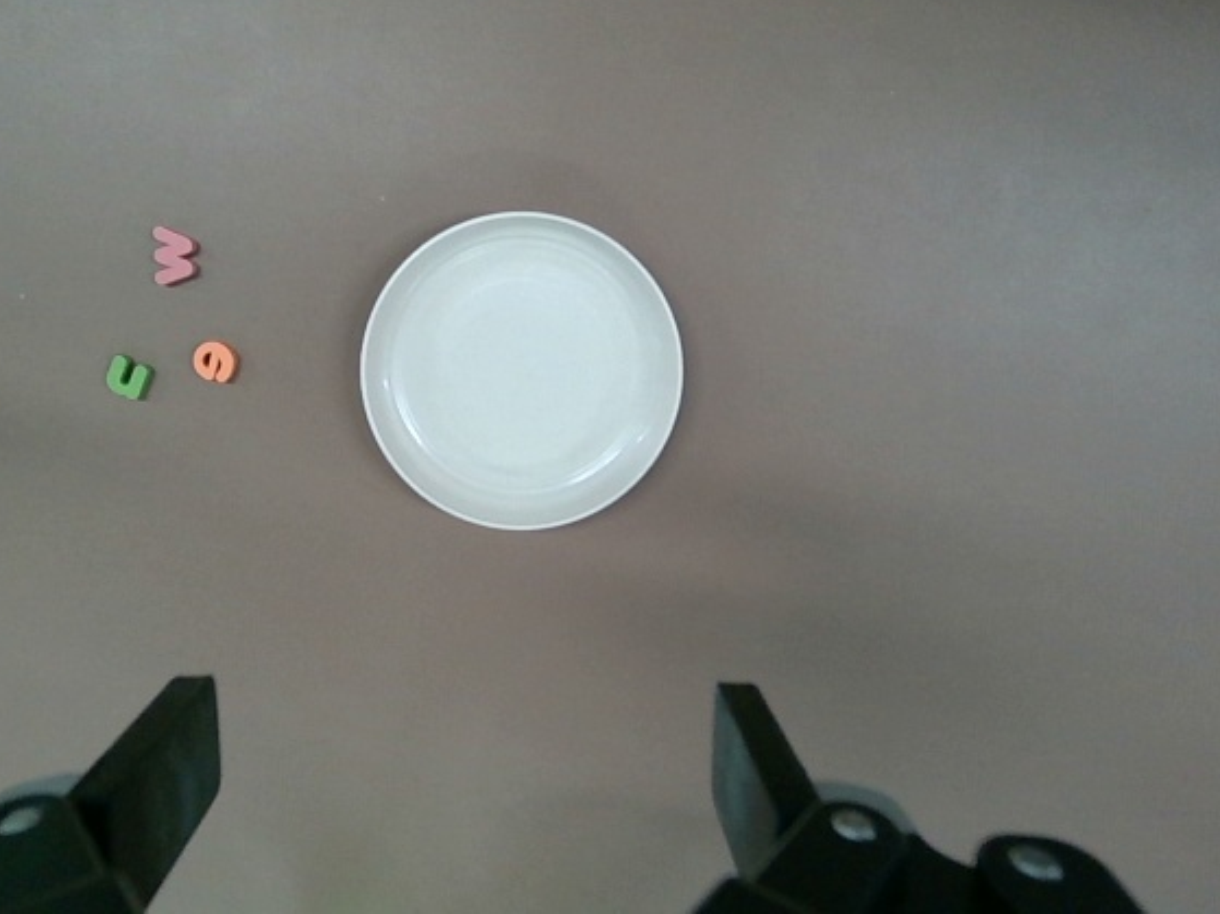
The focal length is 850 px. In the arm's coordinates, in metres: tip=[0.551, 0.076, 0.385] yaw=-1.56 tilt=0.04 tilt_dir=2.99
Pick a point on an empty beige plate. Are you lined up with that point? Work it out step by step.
Empty beige plate: pixel (524, 367)
Spot straight below the gripper: (510, 393)
Offset right in the image: about 0.009 m
Offset up in the image: about 0.017 m
Image right, in the arm's axes = (cos(yaw), sin(yaw)) = (cos(-1.56), sin(-1.56)) = (0.011, -1.000)
Image up, in the arm's axes = (-sin(yaw), cos(yaw)) = (1.000, 0.011)
Move = offset right * image right + offset up * image up = 0.009 * (0.011, -1.000) + 0.017 * (1.000, 0.011) = (0.017, -0.009) m
Goal = tip + move = (0.551, 0.076) + (0.017, -0.009) = (0.568, 0.067) m
Length of the move = sqrt(0.017^2 + (-0.009)^2) = 0.019 m
Lined up (within 0.02 m)? 0.019 < 0.02, so yes
